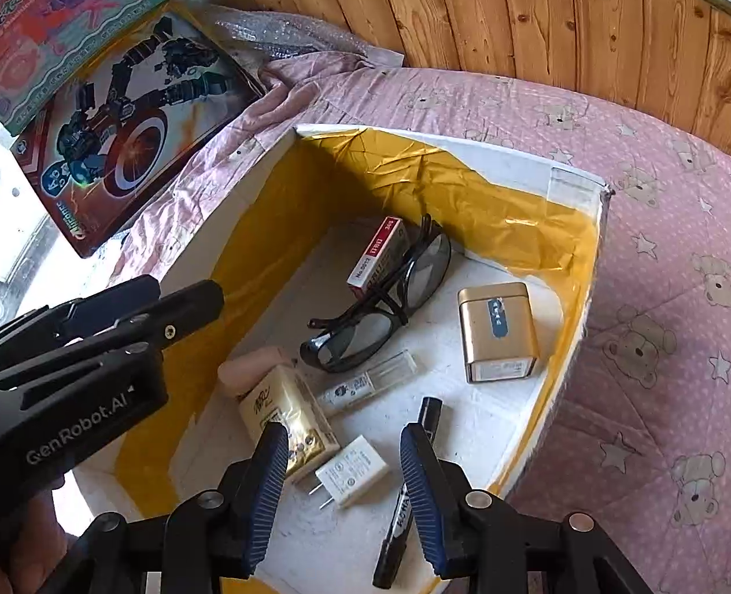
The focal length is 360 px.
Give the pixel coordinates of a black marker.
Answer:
(403, 503)

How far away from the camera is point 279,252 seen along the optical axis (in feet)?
0.945

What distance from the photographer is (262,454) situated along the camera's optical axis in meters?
0.092

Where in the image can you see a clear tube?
(372, 382)

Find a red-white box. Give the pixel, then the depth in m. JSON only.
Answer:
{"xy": [375, 257], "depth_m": 0.267}

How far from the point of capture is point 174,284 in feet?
0.699

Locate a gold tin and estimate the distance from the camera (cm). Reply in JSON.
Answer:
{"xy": [496, 332], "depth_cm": 20.2}

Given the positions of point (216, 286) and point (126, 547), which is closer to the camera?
point (126, 547)

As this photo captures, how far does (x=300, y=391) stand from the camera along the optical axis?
9.48 inches

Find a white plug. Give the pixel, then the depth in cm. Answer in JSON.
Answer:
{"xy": [351, 471], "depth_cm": 20.8}

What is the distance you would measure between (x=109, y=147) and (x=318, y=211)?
18.50 inches

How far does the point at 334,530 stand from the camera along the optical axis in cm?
20.7

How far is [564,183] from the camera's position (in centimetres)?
16.7

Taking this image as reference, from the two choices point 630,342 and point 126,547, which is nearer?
point 126,547

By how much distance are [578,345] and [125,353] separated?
0.150 meters

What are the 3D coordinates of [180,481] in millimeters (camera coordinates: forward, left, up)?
(247, 160, -156)

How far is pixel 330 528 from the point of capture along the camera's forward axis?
0.209m

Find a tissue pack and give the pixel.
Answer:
[291, 419]

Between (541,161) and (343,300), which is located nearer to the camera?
(541,161)

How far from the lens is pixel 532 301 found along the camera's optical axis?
25.1 cm

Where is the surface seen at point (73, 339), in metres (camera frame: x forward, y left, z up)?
(0.125, 0.136, -0.016)

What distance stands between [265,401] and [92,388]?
18.3 cm

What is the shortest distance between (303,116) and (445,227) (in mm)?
335
